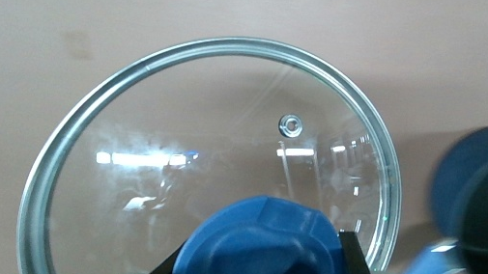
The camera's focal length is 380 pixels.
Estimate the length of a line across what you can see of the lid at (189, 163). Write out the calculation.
Actual size: about 17.2 cm
Endpoints: (29, 178), (392, 145)
Apparent size = sqrt((392 - 29)^2 + (178 - 145)^2) = 364 px
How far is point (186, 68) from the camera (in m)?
0.387
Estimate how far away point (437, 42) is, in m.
0.396
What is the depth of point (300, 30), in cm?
39.0
